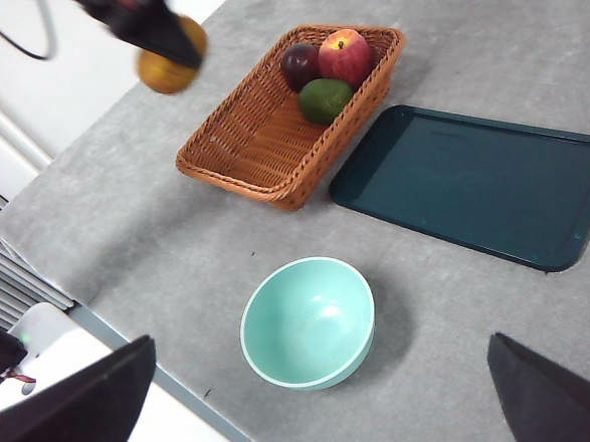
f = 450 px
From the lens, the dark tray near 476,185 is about 47.1 cm away.
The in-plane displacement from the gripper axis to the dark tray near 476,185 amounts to 16.1 cm to the right and 4.6 cm down.
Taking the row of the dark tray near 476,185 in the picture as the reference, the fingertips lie below it.
